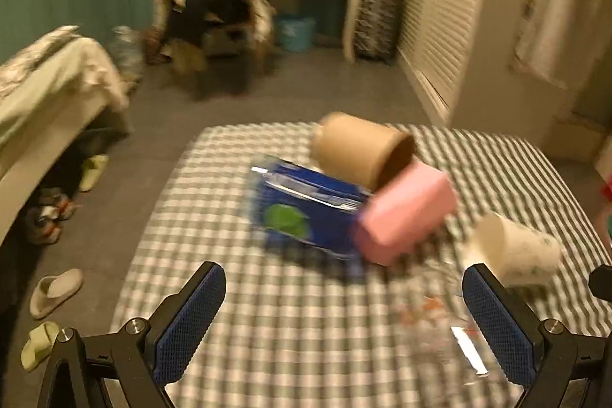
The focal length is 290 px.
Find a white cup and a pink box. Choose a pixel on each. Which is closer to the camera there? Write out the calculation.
White cup: at (519, 254), depth ≈ 20.4 cm
Pink box: at (413, 205), depth ≈ 24.7 cm
Depths: 20.4 < 24.7
Closer: white cup
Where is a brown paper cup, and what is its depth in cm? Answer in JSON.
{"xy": [355, 150], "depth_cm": 27.8}
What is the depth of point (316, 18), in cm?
217.2
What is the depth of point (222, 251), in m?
0.259
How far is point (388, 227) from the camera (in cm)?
23.6
